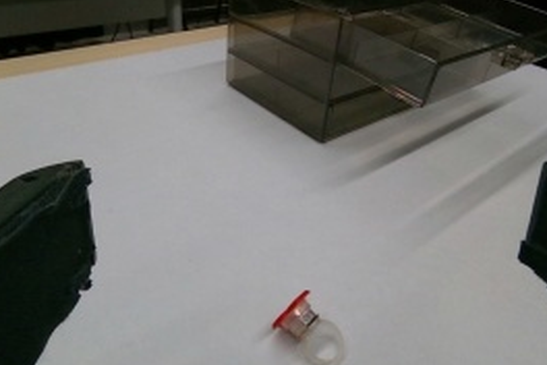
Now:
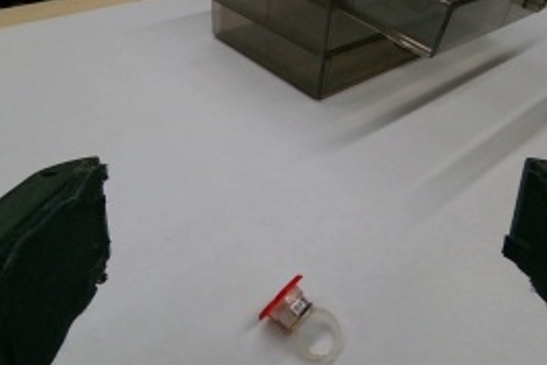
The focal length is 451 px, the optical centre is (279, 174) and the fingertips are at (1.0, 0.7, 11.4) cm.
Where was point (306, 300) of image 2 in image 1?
[313, 312]
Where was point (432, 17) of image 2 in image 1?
[421, 73]
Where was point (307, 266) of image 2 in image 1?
[313, 285]
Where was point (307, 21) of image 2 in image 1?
[313, 73]
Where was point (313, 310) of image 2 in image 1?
[320, 321]
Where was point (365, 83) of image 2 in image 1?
[364, 129]
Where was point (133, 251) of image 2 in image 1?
[150, 271]
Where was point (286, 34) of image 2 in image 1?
[294, 83]
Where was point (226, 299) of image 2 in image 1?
[241, 312]
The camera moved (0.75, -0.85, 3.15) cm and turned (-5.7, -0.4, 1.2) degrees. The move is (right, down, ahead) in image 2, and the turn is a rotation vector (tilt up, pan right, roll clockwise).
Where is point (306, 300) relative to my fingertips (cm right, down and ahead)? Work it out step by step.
Match in image 1: (313, 312)
Lens distortion: small
Corrected for the turn = (313, 312) rotated by (5.7, 0.4, -1.2) degrees = (318, 264)
Shift in y = 264 - 300 = -36 px
Pixels from centre = 264 - 174 = 90 px
Depth = (focal length × move down - pixels from centre × move ahead) / shift = (451 × (-0.85) - 90 × 3.15) / (-36) = (-383.35 - 283.5) / (-36) = -666.85 / (-36) = 18.5 cm
Right of the camera = (x - centre x) × depth / focal length = (306 - 279) × 18.5 / 451 = 1.1 cm
Down from the camera = (y - centre y) × depth / focal length = (300 - 174) × 18.5 / 451 = 5.2 cm
From the fingertips = (right, down, depth) - fingertips = (1.1, 5.2, 18.5) - (1.0, 0.7, 11.4) = (0.1, 4.5, 7.1) cm
If I closed now, would that point be between the fingertips? no
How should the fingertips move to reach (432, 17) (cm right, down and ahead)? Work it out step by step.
Match in image 1: (421, 73)
Lens distortion: small
Corrected for the turn = (421, 73) rotated by (5.7, 0.4, -1.2) degrees = (426, 21)
Shift in x = 426 - 432 = -6 px, too small to triangulate
Depth ≈ 23.7 cm
Right of the camera = (x - centre x) × depth / focal length = (432 - 279) × 23.7 / 451 = 8.0 cm
Down from the camera = (y - centre y) × depth / focal length = (17 - 174) × 23.7 / 451 = -8.3 cm
From the fingertips = (right, down, depth) - fingertips = (8.0, -8.3, 23.7) - (1.0, 0.7, 11.4) = (7.0, -9.0, 12.3) cm
If I closed now, would that point be between the fingertips? no
